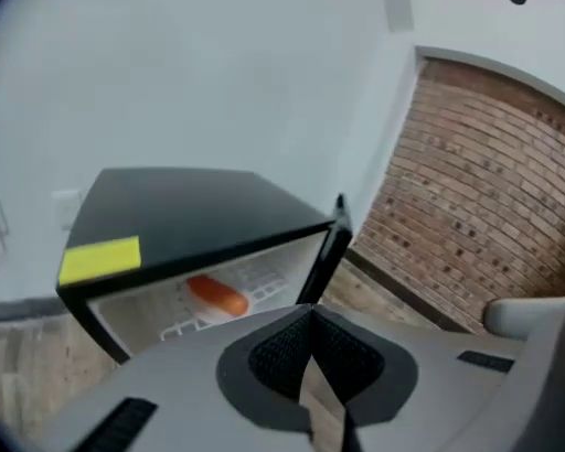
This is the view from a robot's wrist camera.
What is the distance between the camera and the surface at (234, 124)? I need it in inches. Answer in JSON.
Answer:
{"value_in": 17.2}
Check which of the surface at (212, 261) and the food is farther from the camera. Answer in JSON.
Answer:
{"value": "food"}
